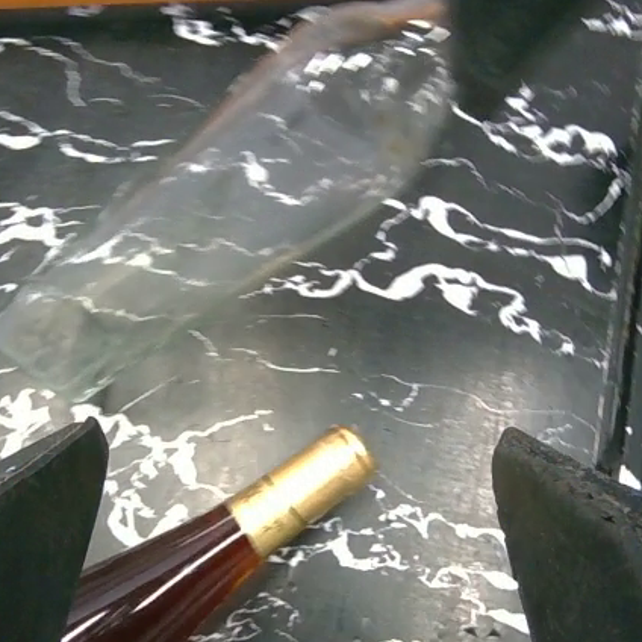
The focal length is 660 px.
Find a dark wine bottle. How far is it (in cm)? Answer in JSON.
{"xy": [153, 591], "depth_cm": 24.9}
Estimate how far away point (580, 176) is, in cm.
35.9
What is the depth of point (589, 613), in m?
0.099
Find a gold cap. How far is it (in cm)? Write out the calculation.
Location: (305, 486)
Edge pixels: (244, 531), (365, 447)
Apparent size = √((365 − 244)² + (531 − 447)²) = 147 px
True size ≈ 6.0 cm
Distance from the camera = focal length × true size / apparent size = 660 × 6.0 / 147 = 26.9 cm
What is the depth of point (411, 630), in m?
0.288
